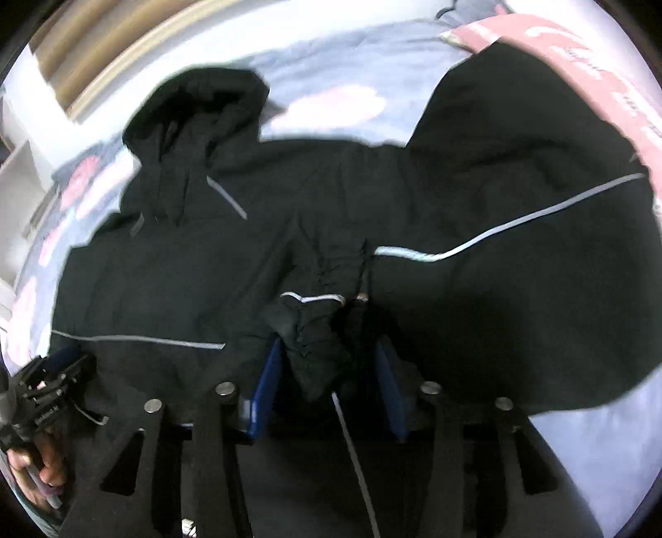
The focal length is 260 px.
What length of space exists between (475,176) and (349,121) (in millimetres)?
157

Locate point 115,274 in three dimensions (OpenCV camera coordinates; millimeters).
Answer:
(-228, -2, 201)

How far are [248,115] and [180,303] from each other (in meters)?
0.248

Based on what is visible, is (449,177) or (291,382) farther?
(449,177)

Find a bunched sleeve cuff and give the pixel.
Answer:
(310, 331)

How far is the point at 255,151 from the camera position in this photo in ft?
0.712

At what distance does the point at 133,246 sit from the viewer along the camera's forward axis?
21.7 centimetres

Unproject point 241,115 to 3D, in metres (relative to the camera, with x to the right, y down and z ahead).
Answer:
(-0.111, -0.203, 0.262)

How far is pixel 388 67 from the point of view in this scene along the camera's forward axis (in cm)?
31.2

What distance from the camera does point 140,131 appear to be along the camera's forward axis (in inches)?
11.24

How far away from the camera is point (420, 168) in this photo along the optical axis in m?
0.178

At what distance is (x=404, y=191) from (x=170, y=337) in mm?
206

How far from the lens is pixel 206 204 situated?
8.52 inches

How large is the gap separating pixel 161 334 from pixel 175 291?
37 millimetres

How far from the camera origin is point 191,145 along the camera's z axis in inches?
10.39

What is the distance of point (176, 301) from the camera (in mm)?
175

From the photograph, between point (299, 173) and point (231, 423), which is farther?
point (299, 173)

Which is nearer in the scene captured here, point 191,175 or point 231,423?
point 231,423
